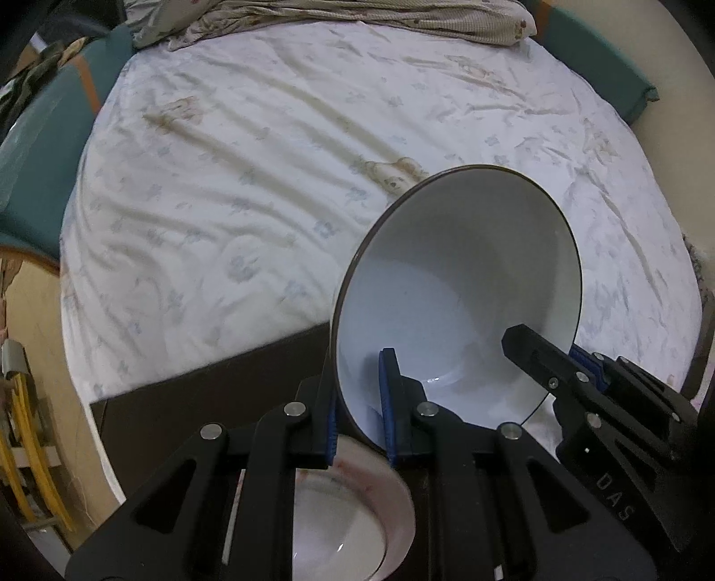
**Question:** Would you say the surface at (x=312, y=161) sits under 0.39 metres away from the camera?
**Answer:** yes

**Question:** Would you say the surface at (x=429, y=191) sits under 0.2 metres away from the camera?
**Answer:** yes

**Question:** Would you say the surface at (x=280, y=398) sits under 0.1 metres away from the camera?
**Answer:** no

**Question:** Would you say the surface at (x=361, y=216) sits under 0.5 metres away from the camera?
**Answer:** yes

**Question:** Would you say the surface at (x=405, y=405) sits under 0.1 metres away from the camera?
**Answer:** yes

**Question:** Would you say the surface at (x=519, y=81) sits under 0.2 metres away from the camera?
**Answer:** no

